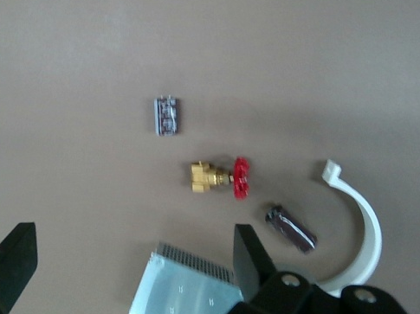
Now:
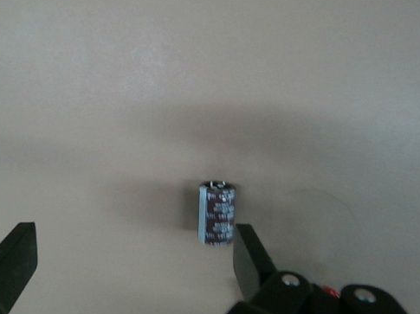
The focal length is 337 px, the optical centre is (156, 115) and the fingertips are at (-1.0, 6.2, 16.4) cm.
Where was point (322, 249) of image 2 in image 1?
[239, 137]
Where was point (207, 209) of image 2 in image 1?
[158, 112]
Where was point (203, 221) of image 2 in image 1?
[157, 121]
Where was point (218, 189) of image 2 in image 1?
[166, 99]
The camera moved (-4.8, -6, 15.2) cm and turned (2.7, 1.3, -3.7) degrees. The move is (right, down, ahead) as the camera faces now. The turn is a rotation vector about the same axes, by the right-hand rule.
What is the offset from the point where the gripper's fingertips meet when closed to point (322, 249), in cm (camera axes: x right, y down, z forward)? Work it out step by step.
In image 1: (239, 137)
Lens distortion: small
With the camera's turn undone = (239, 137) rotated by (-2.7, -1.3, 3.7) degrees = (229, 158)
Parallax in x = 229 - 322 = -93 px
Pixels from centre = 229 - 156 = 73 px
Depth = (focal length * move right - pixels from centre * move ahead) / parallax = (337 * (-4.8) - 73 * 15.2) / (-93) = (-1617.6 - 1109.6) / (-93) = -2727.2 / (-93) = 29.3 cm
Right of the camera: about 14.7 cm
Down from the camera: about 11.9 cm
Offset = (right, down, depth) - fingertips = (14.7, 11.9, 29.3) - (-1.0, 6.2, 16.4) = (15.7, 5.7, 12.9) cm
Between the fingers? no
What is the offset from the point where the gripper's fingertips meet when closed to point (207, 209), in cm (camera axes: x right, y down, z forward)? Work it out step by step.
In image 1: (158, 112)
Lens distortion: small
With the camera's turn undone = (158, 112) rotated by (-2.7, -1.3, 3.7) degrees = (150, 128)
Parallax in y = 128 - 209 = -81 px
Pixels from centre = 128 - 115 = 13 px
Depth = (focal length * move down - pixels from centre * move ahead) / parallax = (337 * (-6) - 13 * 15.2) / (-81) = (-2022 - 197.6) / (-81) = -2219.6 / (-81) = 27.4 cm
Right of the camera = (x - centre x) * depth / focal length = (207 - 156) * 27.4 / 337 = 4.1 cm
Down from the camera = (y - centre y) * depth / focal length = (209 - 115) * 27.4 / 337 = 7.6 cm
Offset = (right, down, depth) - fingertips = (4.1, 7.6, 27.4) - (-1.0, 6.2, 16.4) = (5.1, 1.4, 11.0) cm
Between the fingers? no
